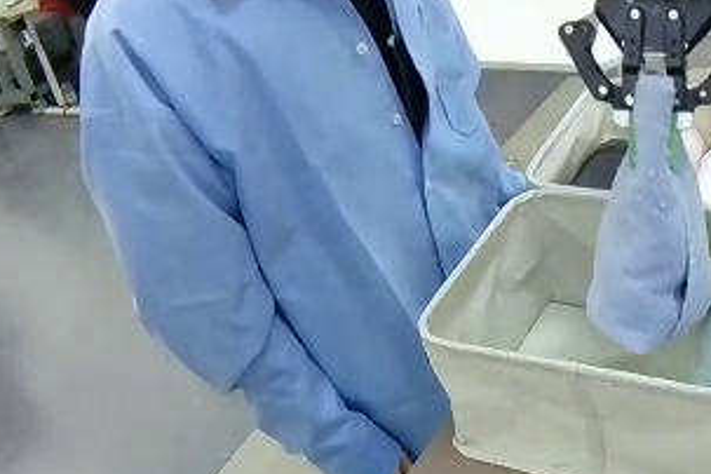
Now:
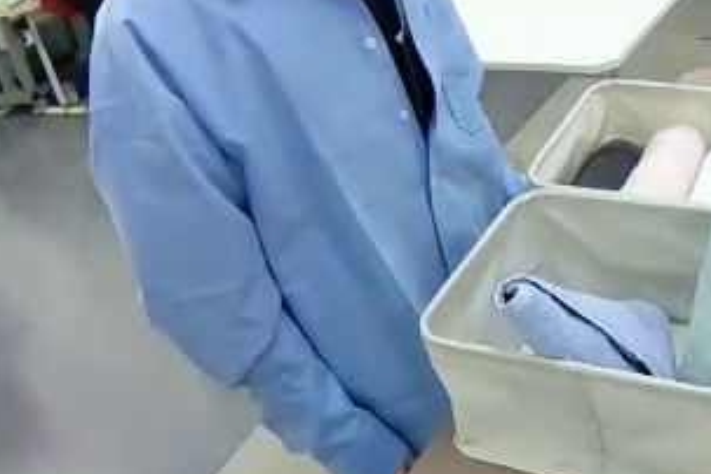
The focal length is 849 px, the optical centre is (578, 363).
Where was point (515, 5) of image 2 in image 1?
[512, 5]
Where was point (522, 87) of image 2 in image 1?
[520, 87]
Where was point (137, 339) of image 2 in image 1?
[136, 339]
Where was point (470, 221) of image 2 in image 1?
[466, 224]
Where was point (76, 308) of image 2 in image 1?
[75, 308]
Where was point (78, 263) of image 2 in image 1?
[77, 264]
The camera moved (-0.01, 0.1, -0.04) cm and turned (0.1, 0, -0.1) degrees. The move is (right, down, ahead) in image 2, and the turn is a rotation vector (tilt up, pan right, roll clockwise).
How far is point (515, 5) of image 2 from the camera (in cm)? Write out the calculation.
In image 1: (512, 5)
Lens distortion: too large to triangulate
Depth by eye ≈ 160.7 cm
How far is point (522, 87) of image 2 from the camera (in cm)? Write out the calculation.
In image 1: (520, 87)
Lens distortion: too large to triangulate
Depth by eye ≈ 353.4 cm
